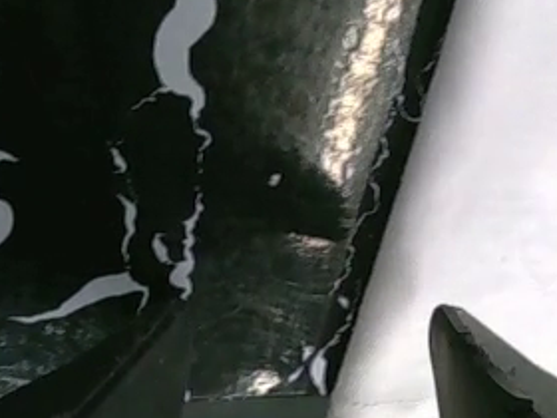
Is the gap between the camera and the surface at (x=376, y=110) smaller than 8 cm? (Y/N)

N

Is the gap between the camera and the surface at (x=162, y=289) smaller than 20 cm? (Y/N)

Y

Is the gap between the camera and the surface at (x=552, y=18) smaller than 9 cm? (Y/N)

N

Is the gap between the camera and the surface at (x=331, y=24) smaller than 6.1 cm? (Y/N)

N

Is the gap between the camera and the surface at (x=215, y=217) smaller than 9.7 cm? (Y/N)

N

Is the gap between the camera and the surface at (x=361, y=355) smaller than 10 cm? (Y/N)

N

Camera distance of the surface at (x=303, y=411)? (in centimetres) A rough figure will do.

18 cm

